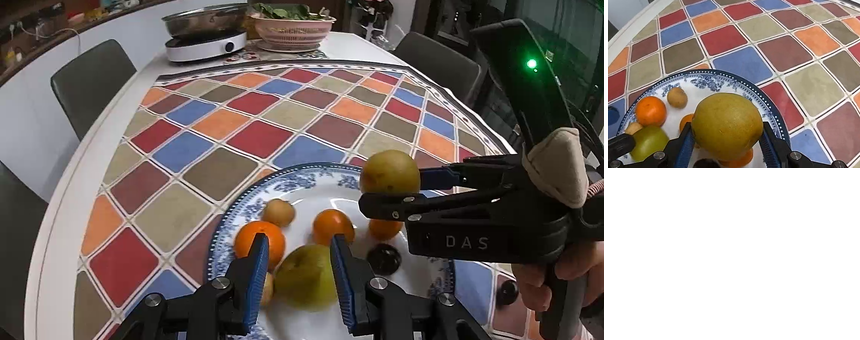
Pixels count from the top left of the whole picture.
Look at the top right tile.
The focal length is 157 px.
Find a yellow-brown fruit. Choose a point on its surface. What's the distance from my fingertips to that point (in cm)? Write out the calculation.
Where the fingertips would meet: pixel (728, 126), depth ≈ 12.9 cm
Yellow-brown fruit: pixel (727, 127), depth ≈ 9.1 cm
Forward = object depth - fingertip depth = 9.1 - 12.9 = -3.8 cm
Right of the fingertips ≈ -0.1 cm
Down from the fingertips ≈ -1.1 cm
Distance = √(forward² + right² + down²) = √((-3.8)² + (-0.1)² + (-1.1)²) = 4.0 cm
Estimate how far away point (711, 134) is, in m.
0.092
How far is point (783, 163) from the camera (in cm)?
7.0
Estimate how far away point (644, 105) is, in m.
0.165
